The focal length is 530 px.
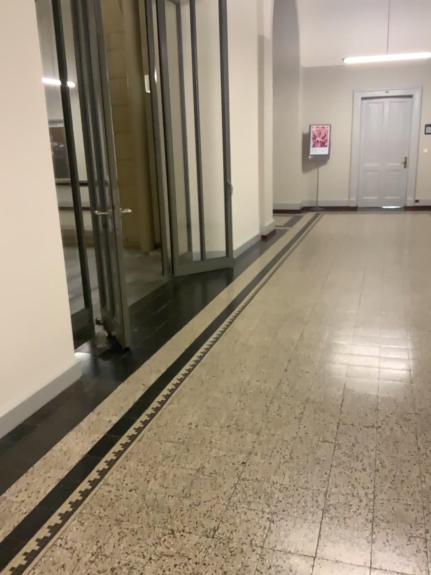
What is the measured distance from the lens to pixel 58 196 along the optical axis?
442 cm

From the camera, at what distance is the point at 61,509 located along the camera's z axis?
227 centimetres

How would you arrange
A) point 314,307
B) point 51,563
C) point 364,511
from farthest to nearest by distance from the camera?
point 314,307 > point 364,511 > point 51,563

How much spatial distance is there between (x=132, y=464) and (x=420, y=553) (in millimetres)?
1328

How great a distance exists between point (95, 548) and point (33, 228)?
1.77m

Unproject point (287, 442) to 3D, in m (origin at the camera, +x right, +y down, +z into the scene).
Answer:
(0.37, 0.80, 2.70)

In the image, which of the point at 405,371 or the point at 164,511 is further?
the point at 405,371

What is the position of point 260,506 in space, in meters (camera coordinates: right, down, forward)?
(0.19, 0.93, 2.24)

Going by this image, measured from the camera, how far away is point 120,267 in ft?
12.7

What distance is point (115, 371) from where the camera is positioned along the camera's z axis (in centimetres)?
366

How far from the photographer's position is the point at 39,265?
10.2 ft

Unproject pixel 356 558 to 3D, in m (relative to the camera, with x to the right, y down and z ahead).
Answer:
(0.52, 1.00, 1.94)

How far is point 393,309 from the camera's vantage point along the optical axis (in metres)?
4.72

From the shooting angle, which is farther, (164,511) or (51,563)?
(164,511)

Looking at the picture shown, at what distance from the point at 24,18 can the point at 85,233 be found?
1836 millimetres

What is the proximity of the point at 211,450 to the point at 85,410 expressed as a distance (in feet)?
2.85

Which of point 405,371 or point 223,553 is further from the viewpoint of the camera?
point 405,371

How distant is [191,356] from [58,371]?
0.97m

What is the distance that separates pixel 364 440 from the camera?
269 cm

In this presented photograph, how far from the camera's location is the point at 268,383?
3387 millimetres

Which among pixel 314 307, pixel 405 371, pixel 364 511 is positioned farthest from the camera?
pixel 314 307

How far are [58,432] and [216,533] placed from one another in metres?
1.18

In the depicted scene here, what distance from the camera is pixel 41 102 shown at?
121 inches
